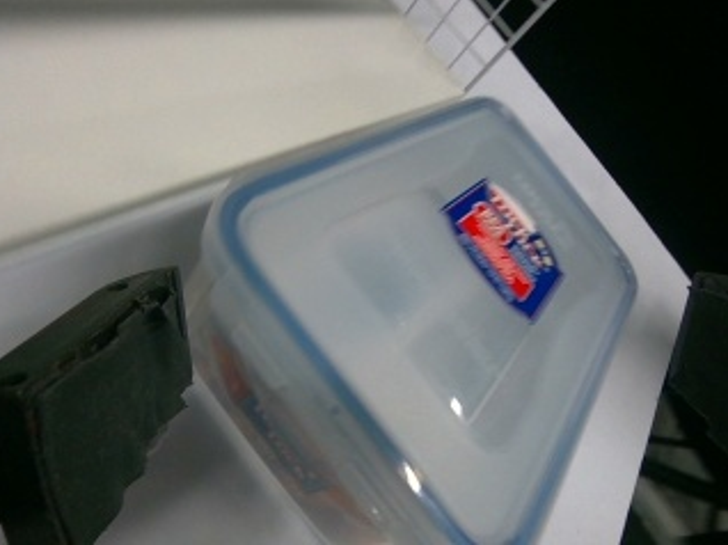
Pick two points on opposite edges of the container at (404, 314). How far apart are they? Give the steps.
True size: about 12.4 cm
Edge pixels: (289, 155), (553, 501)
Size in pixels = sqrt((553 - 289)^2 + (501 - 155)^2) = 435 px
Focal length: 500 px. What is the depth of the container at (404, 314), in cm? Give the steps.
Distance = focal length * true size / size in pixels = 500 * 12.4 / 435 = 14.3 cm
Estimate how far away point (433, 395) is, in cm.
13.4
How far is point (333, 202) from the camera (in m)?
0.146
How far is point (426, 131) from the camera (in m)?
0.195
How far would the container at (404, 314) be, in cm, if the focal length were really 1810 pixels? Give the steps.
Distance = focal length * true size / size in pixels = 1810 * 12.4 / 435 = 51.6 cm
